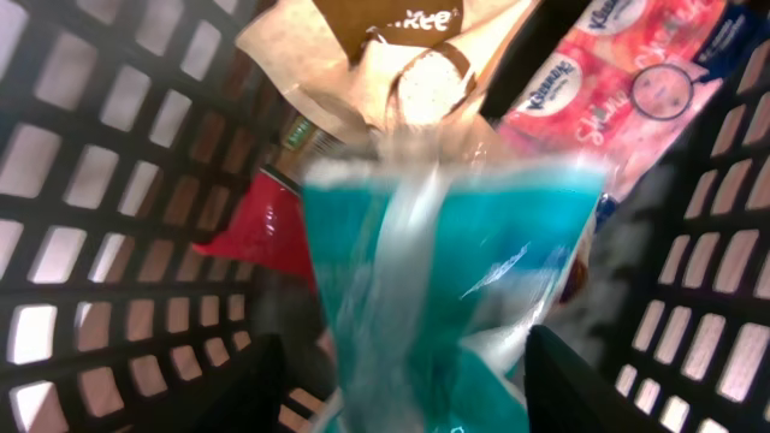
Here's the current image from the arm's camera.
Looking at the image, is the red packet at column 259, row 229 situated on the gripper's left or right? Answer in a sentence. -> The red packet at column 259, row 229 is positioned to the gripper's left.
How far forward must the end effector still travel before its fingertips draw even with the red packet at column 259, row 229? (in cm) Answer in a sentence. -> The forward offset of the red packet at column 259, row 229 from the gripper's fingertips along the gripper's axis is 13.0 cm.
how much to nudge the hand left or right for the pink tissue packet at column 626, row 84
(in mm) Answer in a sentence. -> Compared with the fingertips, the pink tissue packet at column 626, row 84 sits off to the side by 115 mm right.
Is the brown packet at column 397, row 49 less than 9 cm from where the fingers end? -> No.
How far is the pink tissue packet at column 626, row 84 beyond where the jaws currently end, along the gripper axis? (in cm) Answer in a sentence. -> The gripper's remaining advance to be level with the pink tissue packet at column 626, row 84 is 12.4 cm.
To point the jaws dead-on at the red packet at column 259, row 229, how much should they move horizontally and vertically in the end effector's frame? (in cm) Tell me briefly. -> It's 7.4 cm left and 3.4 cm down.
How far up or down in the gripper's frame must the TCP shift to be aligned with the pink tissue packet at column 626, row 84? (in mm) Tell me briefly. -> You'd move 48 mm up.
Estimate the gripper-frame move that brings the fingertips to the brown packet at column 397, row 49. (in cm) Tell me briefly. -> Shift 0.6 cm right, 6.2 cm up and 13.9 cm forward.
